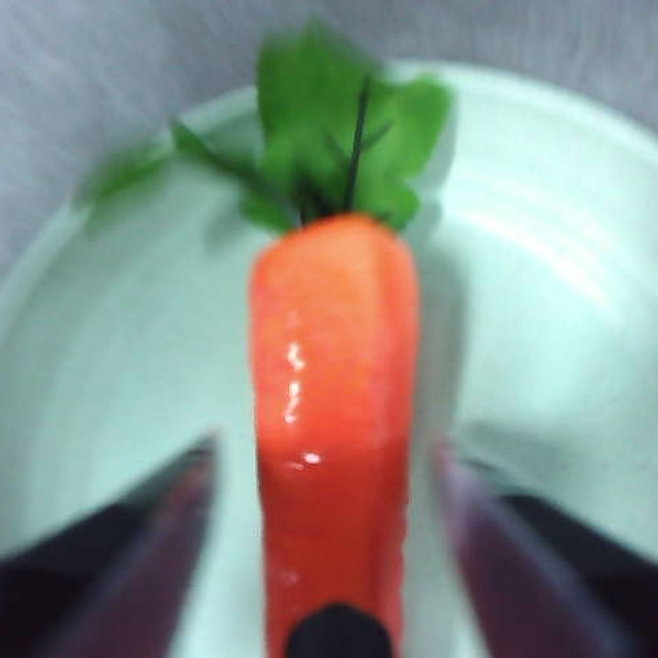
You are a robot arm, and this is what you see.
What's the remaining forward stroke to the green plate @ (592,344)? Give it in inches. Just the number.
0.8
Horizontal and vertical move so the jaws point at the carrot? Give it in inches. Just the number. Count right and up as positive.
(0.0, 0.5)
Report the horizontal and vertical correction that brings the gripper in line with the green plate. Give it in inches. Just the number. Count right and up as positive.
(2.5, 0.6)
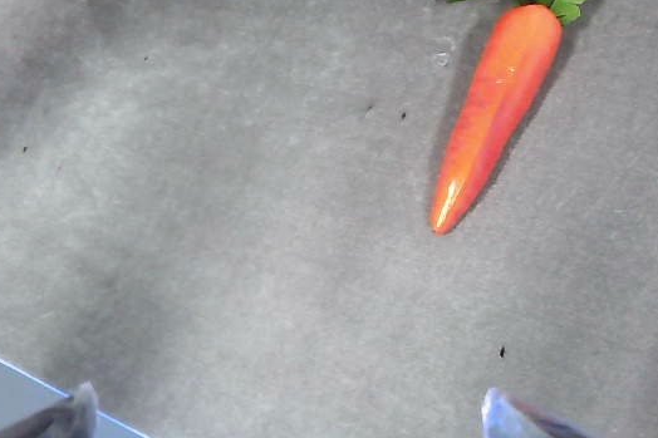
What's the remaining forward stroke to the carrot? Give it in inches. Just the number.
8.8
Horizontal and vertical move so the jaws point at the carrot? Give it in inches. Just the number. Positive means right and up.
(4.5, 2.1)
